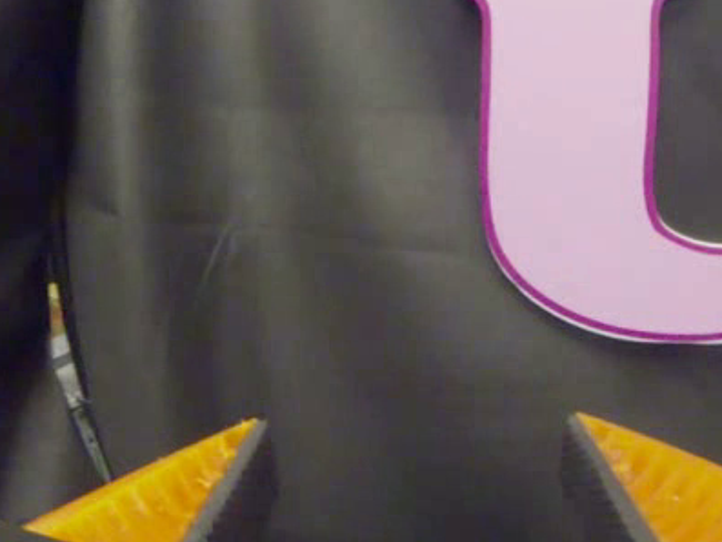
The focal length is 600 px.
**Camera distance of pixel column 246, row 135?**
0.366 meters or so.

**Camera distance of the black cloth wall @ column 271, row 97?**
0.357 meters or so.

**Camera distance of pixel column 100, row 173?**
0.375 meters or so.

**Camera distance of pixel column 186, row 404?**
0.412 meters or so.

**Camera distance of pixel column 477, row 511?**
0.387 meters or so.

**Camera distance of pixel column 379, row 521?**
0.409 meters or so.

